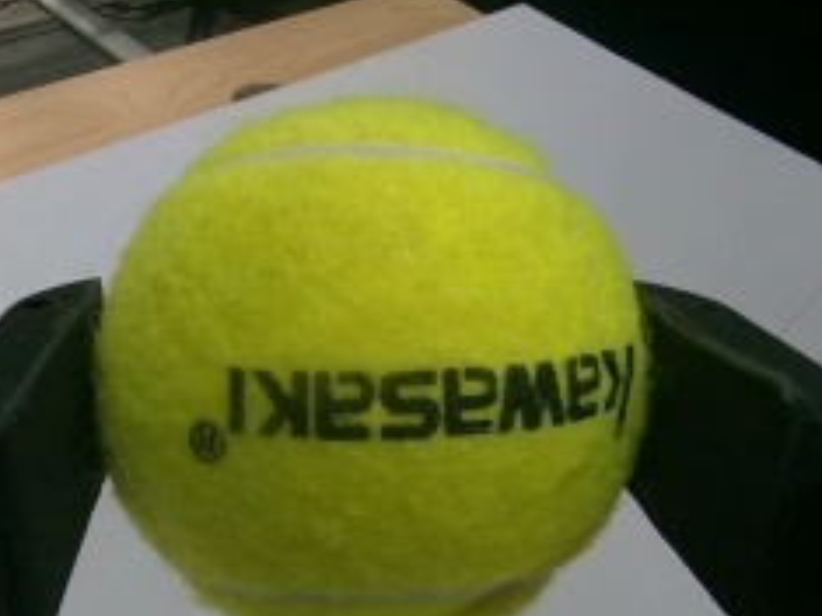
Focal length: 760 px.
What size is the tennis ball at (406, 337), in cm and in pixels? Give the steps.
Real size: about 5.3 cm
Opposite edges: (174, 570), (558, 186)
Apparent size = sqrt((558 - 174)^2 + (570 - 186)^2) = 543 px
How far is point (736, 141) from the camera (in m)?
0.499
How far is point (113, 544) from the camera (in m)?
0.253
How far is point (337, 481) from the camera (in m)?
0.064
